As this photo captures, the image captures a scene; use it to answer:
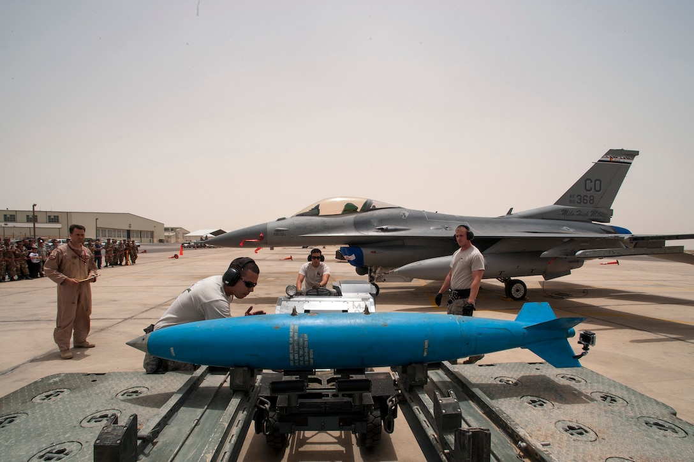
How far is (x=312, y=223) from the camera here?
9.92 metres

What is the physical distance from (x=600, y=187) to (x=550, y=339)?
36.5 ft

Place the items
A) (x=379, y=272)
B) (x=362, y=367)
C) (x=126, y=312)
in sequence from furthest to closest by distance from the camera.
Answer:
(x=379, y=272)
(x=126, y=312)
(x=362, y=367)

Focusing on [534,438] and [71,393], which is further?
[71,393]

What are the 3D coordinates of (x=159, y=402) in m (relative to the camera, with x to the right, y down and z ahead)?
(-1.59, 1.46, 2.98)

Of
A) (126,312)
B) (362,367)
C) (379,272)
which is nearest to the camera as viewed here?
(362,367)

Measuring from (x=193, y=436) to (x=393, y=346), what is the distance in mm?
1604

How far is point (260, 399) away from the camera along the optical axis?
2.77 metres

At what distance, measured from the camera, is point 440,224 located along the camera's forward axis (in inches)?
415

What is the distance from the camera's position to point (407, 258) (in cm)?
999

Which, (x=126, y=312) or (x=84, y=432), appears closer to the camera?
(x=84, y=432)

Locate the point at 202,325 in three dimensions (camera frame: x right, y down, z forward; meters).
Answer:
(-1.25, 0.81, 3.03)

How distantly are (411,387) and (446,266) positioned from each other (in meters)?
5.81

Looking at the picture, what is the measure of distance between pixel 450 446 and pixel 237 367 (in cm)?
170

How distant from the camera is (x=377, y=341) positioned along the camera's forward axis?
2979 mm

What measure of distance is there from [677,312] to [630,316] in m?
1.70

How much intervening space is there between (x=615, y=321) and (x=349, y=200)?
698cm

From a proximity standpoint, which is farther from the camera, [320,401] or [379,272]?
[379,272]

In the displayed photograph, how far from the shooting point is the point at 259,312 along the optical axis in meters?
3.40

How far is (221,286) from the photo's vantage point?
3.38 m

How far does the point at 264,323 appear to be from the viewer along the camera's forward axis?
9.79ft

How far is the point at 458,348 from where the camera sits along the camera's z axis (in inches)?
125

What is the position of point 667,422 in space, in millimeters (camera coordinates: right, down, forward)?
(2430, 1453, 2666)
